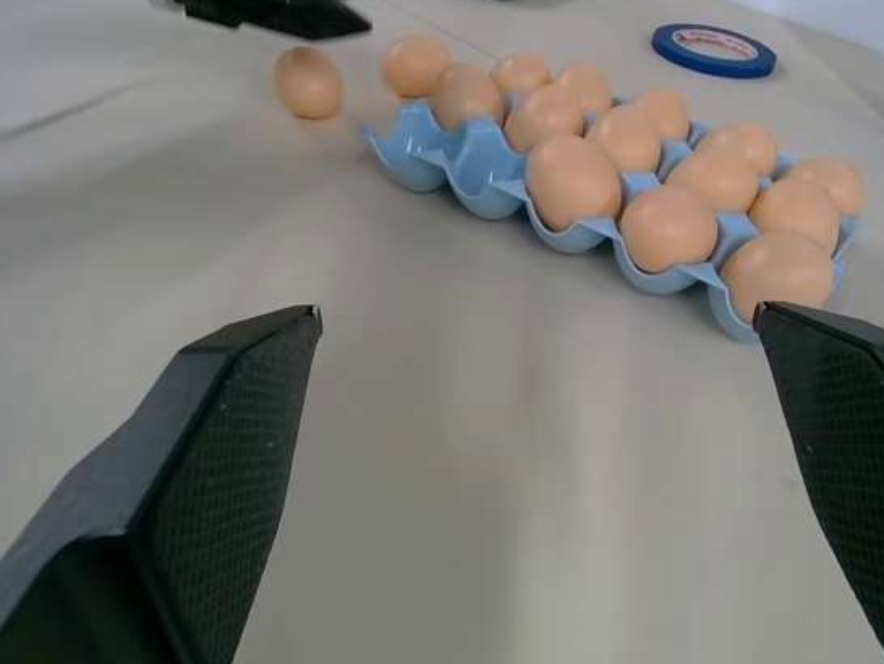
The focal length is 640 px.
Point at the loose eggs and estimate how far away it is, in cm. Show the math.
Pixel: (310, 81)
Endpoints: (274, 84), (344, 84)
Size in pixels = 344 − 274 = 70 px
Actual size ≈ 4.0 cm
Depth = focal length × actual size ÷ size in pixels = 640 × 4.0 ÷ 70 = 36.6 cm
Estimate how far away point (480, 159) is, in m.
0.332
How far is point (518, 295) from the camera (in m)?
0.288
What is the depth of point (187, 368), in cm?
7.2
